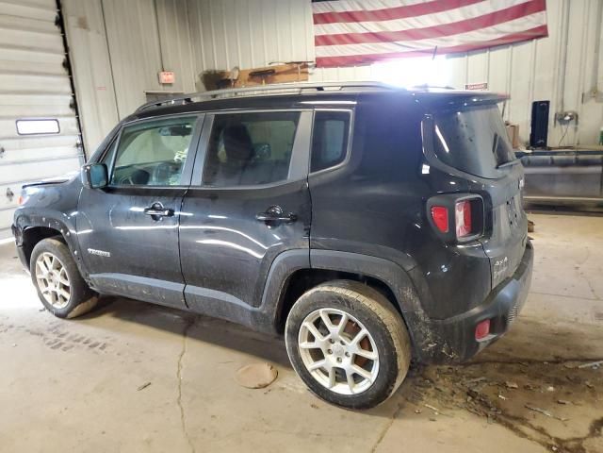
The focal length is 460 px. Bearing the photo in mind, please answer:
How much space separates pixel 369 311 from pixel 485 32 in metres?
7.14

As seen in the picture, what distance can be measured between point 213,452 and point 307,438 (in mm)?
463

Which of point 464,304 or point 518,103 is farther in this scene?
point 518,103

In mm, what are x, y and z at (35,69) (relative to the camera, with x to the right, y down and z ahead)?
(-4405, -2596, 7617)

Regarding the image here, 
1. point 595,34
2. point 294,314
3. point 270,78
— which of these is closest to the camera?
point 294,314

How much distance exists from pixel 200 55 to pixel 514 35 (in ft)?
21.4

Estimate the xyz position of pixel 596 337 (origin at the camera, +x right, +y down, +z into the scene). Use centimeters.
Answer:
(201, 75, 313)

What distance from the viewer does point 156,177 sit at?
10.2 feet

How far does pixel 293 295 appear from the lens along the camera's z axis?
2.68m

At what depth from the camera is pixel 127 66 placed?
9.06m

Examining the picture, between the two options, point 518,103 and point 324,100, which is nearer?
point 324,100

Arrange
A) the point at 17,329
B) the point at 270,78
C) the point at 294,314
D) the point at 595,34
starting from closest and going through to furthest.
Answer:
the point at 294,314 < the point at 17,329 < the point at 595,34 < the point at 270,78

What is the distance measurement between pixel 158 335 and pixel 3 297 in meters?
2.12

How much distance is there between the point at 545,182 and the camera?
22.7ft

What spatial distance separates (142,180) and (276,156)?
1.14 m

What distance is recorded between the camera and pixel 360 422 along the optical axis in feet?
7.83

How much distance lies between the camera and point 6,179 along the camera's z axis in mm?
7289

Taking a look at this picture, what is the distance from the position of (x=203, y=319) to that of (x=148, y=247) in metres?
0.92

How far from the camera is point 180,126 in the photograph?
3029 millimetres

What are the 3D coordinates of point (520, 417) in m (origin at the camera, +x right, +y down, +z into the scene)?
(1.12, 0.97, 2.35)

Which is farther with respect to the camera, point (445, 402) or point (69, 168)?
point (69, 168)

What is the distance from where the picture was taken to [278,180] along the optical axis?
2529mm

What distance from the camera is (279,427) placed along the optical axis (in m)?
2.39
